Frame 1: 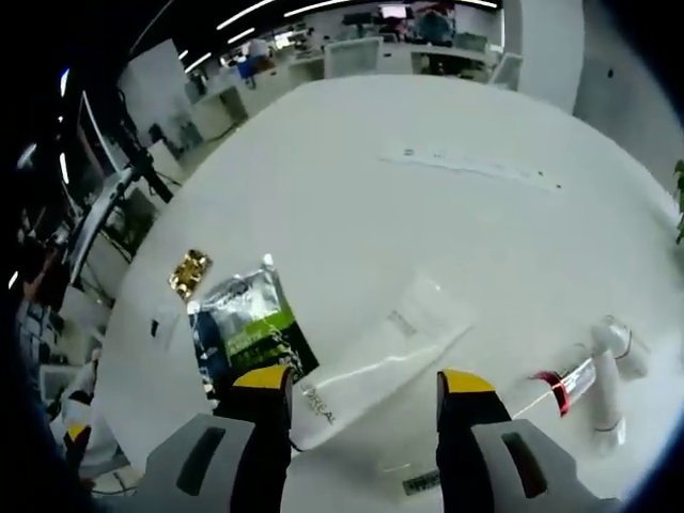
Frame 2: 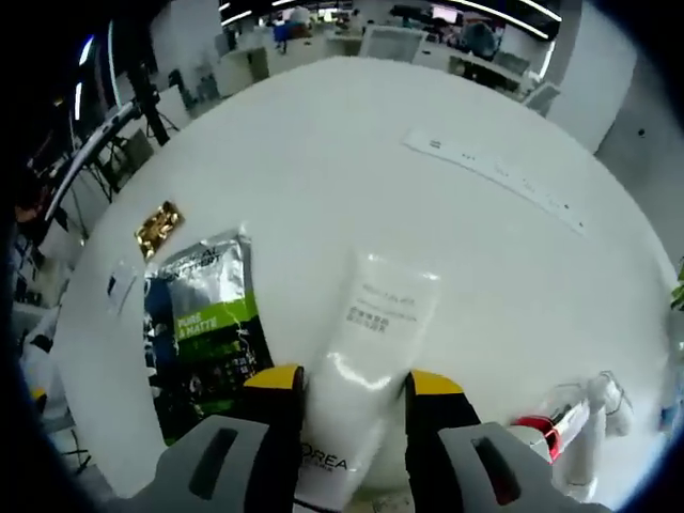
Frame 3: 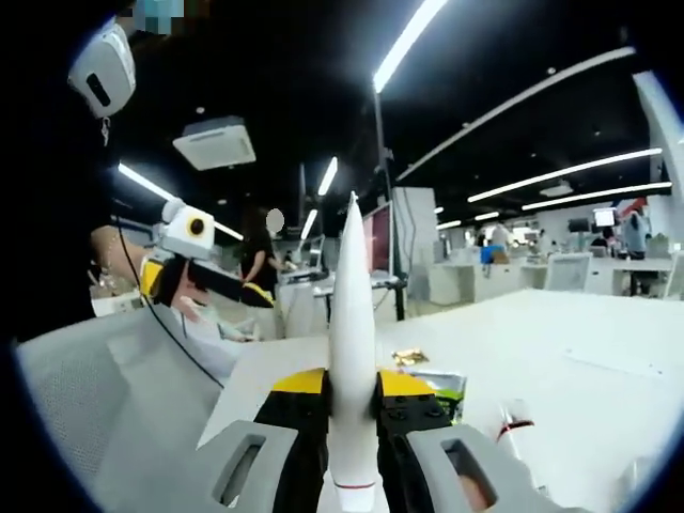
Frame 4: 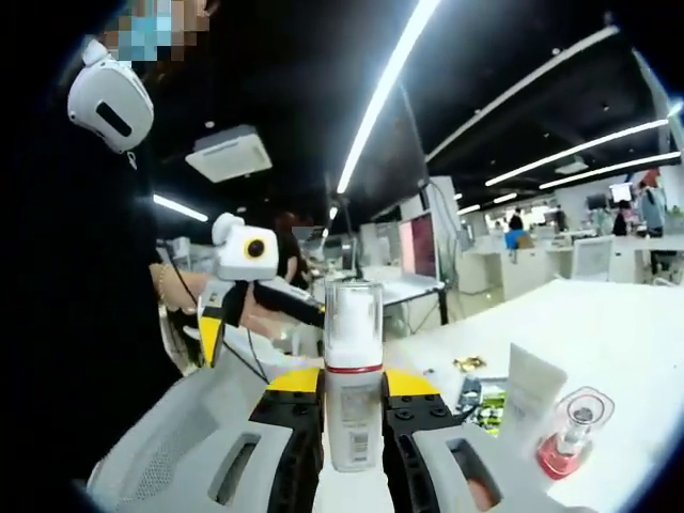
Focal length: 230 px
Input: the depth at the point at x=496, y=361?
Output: 38.1 centimeters
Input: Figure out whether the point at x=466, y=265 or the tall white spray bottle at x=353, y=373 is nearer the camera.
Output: The tall white spray bottle at x=353, y=373
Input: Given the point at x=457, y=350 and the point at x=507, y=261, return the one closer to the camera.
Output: The point at x=457, y=350
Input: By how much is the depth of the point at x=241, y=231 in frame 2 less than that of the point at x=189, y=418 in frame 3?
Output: 2.8 centimeters
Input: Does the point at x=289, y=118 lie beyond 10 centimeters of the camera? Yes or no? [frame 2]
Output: Yes
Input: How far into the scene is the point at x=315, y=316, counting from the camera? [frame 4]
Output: 25.0 centimeters
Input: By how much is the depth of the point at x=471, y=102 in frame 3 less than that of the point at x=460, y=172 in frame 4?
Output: 254.8 centimeters
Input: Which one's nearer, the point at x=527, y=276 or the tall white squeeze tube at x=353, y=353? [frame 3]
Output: The tall white squeeze tube at x=353, y=353
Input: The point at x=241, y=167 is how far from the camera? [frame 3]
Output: 327.0 centimeters
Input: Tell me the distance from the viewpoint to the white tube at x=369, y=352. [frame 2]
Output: 12.4 centimeters
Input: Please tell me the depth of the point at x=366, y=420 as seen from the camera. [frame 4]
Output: 9.7 centimeters
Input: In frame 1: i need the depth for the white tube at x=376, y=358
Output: 15.5 centimeters
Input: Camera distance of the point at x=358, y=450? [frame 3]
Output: 8.7 centimeters
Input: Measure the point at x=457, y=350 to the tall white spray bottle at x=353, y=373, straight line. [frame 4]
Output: 49.1 centimeters
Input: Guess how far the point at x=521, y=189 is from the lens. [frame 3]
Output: 436.5 centimeters
